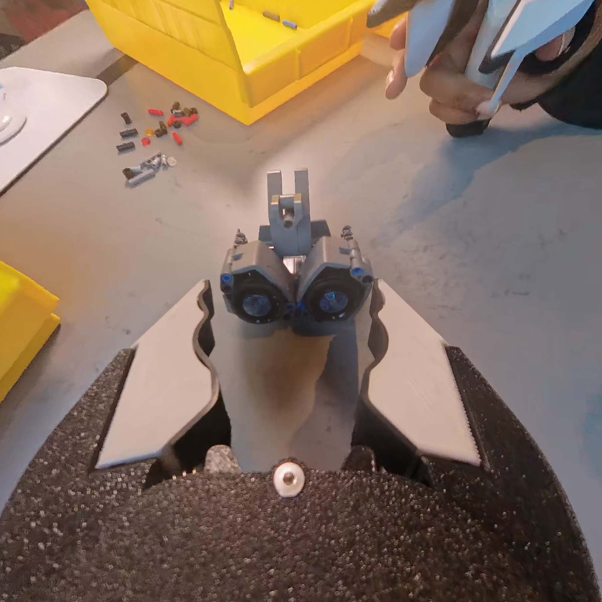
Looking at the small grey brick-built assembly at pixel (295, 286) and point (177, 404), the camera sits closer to point (177, 404).
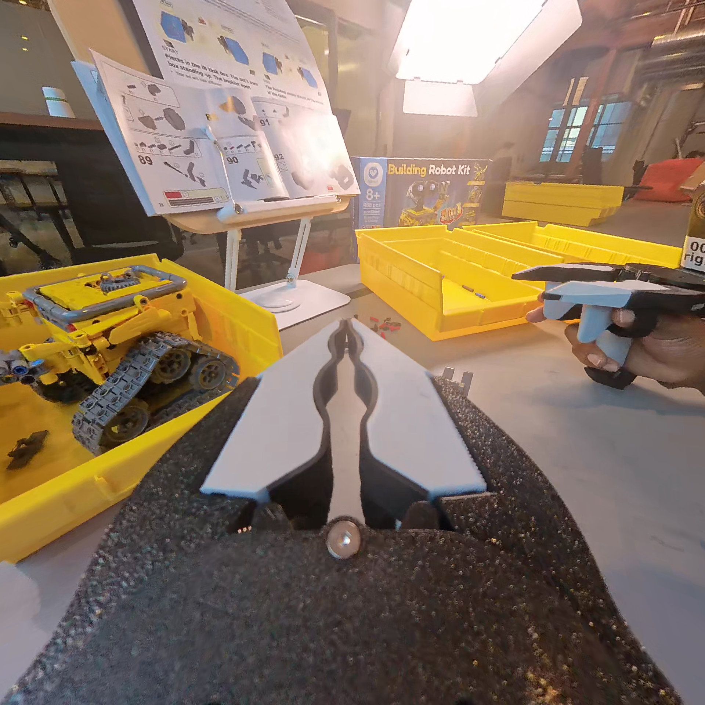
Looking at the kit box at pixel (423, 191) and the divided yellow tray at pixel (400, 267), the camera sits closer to the divided yellow tray.
